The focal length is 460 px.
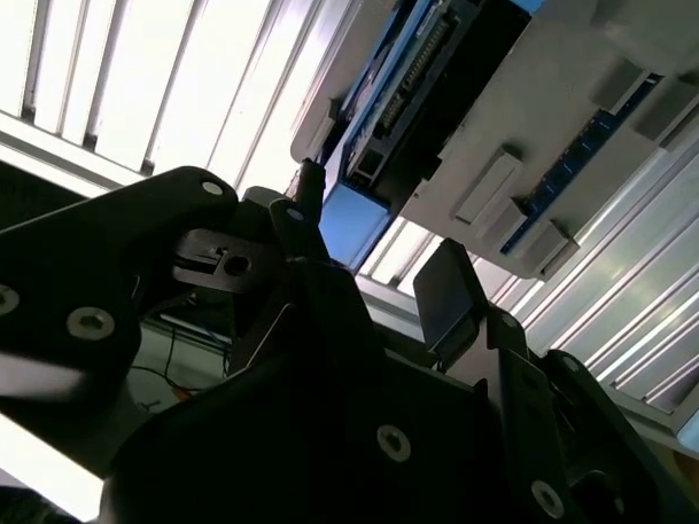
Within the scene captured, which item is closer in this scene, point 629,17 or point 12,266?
point 12,266

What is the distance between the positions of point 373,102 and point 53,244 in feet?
0.38

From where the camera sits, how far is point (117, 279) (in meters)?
0.07

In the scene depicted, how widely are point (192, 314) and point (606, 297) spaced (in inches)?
40.49

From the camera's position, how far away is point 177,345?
131.0cm

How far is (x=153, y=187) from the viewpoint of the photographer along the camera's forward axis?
9.8 cm

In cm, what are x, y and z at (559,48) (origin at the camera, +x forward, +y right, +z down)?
(25.7, 12.0, -12.2)

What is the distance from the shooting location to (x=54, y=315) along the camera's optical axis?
0.06 metres

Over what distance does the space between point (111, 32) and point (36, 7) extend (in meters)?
0.04

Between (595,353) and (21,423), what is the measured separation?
1.410 feet

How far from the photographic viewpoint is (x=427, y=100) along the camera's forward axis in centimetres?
13.4

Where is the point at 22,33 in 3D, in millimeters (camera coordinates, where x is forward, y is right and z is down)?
(262, -194, -136)

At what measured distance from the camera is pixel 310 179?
138mm

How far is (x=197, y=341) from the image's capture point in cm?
130.0

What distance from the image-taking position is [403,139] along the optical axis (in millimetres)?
141

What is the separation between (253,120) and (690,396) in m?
0.43

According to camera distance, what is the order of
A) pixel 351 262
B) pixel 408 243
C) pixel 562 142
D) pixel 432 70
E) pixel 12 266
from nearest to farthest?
1. pixel 12 266
2. pixel 432 70
3. pixel 351 262
4. pixel 562 142
5. pixel 408 243

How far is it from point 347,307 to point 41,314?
0.162ft

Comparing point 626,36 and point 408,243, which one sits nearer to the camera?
point 626,36

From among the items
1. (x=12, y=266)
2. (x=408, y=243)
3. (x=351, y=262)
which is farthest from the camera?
(x=408, y=243)

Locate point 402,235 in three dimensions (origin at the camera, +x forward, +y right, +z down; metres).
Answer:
(0.334, 0.039, -0.019)

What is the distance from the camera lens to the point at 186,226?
0.10m

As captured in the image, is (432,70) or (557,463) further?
(432,70)
